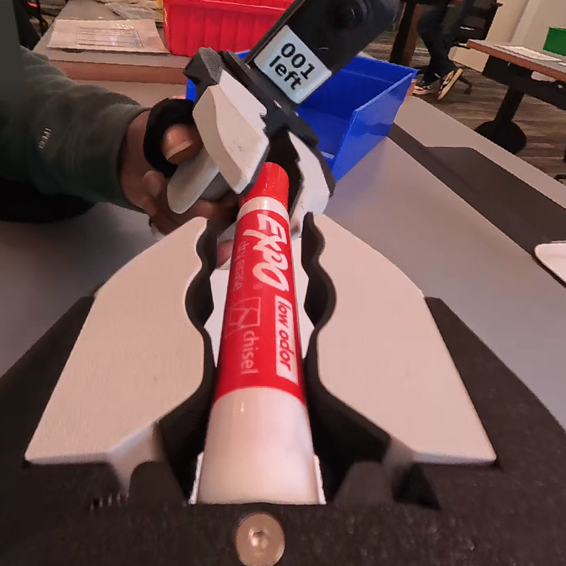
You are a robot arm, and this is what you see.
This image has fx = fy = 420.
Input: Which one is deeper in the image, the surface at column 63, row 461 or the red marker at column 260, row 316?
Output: The red marker at column 260, row 316
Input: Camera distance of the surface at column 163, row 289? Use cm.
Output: Roughly 9.5cm
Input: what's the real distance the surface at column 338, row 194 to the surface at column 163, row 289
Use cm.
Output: Roughly 41.9cm
